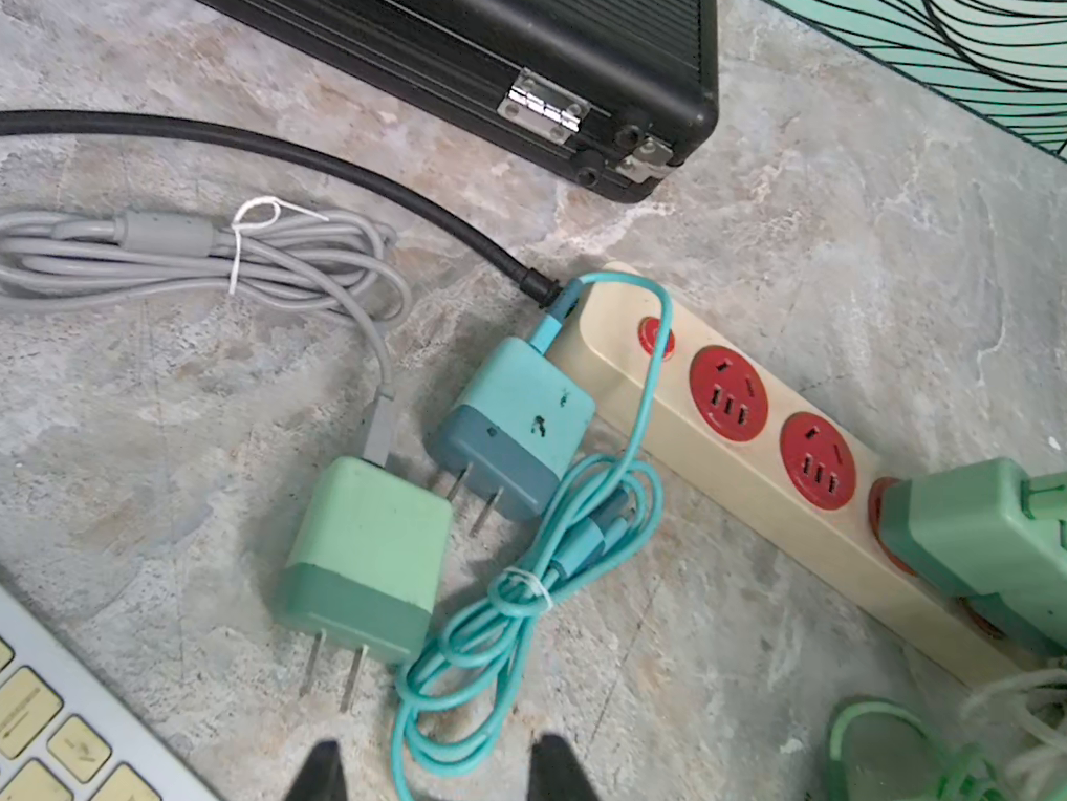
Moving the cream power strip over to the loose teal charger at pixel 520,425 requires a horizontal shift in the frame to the left.
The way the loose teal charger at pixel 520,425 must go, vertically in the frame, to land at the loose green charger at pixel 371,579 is down.
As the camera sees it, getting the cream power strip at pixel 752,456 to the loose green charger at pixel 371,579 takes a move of 139 mm to the left, 23 mm down and 73 mm back.
